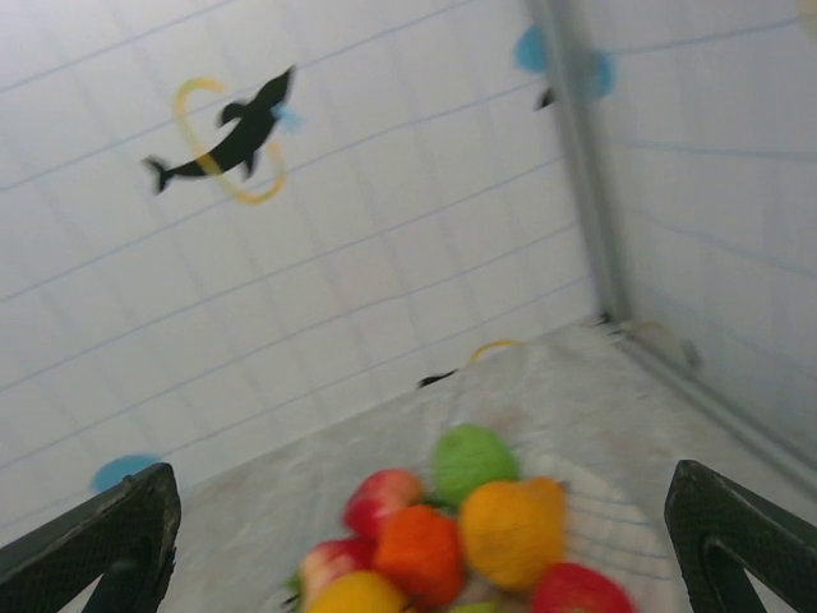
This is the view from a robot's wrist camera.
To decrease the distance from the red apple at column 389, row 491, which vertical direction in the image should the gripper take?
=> down
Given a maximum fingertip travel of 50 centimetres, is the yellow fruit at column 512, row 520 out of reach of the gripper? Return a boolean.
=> false
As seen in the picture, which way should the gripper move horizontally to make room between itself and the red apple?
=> right
